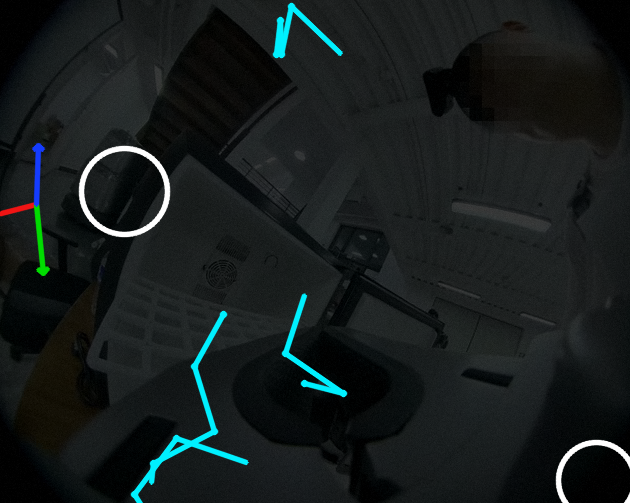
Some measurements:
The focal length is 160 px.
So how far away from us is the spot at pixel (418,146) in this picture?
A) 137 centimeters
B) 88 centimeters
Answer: A) 137 centimeters
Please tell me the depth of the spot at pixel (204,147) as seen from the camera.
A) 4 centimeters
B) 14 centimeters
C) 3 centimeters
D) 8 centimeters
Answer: B) 14 centimeters
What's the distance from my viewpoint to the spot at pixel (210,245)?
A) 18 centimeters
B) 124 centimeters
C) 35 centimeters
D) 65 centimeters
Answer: C) 35 centimeters
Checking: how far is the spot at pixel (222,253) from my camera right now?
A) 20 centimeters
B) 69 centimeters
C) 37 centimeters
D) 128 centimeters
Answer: C) 37 centimeters
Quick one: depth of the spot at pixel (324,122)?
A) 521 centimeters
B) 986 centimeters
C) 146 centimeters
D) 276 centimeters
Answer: C) 146 centimeters
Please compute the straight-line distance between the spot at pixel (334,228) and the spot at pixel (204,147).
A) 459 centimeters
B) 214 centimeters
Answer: A) 459 centimeters
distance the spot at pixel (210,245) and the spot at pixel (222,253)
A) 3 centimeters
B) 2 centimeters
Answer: A) 3 centimeters
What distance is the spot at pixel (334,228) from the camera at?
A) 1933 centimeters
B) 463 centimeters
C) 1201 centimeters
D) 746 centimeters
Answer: B) 463 centimeters
